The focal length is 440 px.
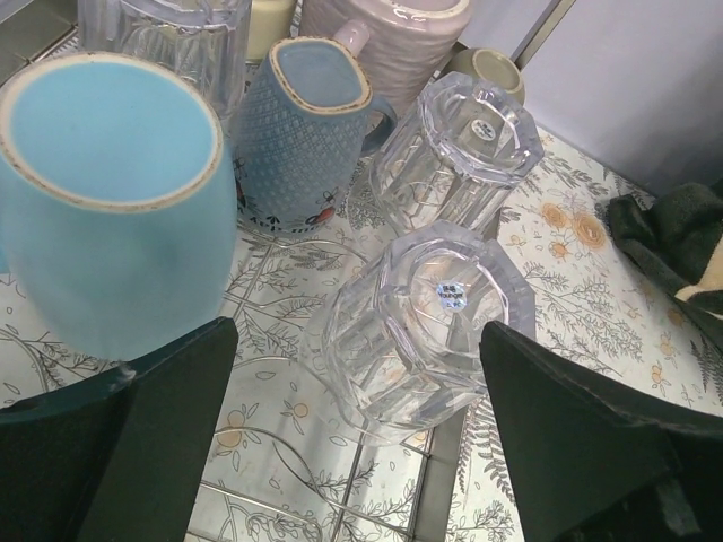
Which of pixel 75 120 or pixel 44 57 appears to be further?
pixel 44 57

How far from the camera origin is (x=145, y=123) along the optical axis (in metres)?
0.128

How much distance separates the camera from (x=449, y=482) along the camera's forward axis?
0.199m

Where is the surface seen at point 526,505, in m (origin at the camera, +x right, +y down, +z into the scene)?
(0.040, 0.057, 0.108)

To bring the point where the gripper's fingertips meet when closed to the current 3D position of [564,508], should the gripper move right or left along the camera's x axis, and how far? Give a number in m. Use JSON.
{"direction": "right", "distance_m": 0.044}

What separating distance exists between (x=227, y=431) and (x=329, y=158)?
156 mm

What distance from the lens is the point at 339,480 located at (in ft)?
0.819

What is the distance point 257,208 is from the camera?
0.745 ft

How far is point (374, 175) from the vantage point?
0.241 metres

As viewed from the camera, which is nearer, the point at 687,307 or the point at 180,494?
the point at 180,494

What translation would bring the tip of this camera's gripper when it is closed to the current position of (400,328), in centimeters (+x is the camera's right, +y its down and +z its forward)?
(1.6, -0.1, 0.2)

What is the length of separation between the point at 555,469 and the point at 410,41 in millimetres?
230

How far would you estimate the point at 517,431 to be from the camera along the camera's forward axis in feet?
0.374

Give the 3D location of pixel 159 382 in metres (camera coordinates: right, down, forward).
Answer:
(-0.046, 0.024, 0.099)

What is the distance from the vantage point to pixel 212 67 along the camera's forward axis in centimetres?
20.0

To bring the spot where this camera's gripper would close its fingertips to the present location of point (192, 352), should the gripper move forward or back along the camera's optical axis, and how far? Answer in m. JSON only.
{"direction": "back", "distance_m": 0.032}

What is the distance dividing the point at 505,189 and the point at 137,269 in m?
0.160

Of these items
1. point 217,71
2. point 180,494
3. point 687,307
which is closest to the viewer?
point 180,494

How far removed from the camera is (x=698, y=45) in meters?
0.391

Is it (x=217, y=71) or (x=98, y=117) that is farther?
(x=217, y=71)

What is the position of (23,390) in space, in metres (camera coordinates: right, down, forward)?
(-0.169, 0.056, 0.215)

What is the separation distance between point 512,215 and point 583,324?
0.372 ft

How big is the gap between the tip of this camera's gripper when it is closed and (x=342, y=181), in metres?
0.097

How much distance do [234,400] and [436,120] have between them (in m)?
0.183

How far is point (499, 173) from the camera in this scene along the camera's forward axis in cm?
20.3

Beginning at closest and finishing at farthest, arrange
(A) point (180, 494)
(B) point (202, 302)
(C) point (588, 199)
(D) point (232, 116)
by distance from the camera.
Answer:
(A) point (180, 494) → (B) point (202, 302) → (D) point (232, 116) → (C) point (588, 199)

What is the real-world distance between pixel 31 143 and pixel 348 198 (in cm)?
24.0
